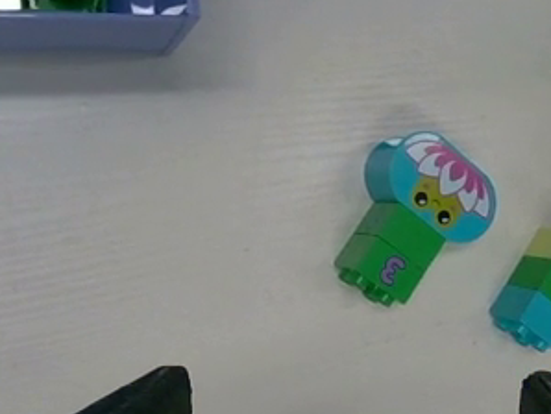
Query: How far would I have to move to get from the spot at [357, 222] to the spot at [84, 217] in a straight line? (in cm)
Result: 12.9
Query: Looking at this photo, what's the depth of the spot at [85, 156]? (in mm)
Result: 334
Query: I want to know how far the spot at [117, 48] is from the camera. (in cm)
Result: 32.8
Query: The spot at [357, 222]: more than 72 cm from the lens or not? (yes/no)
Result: No
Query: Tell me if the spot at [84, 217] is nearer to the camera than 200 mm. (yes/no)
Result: No
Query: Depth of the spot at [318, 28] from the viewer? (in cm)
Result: 36.0
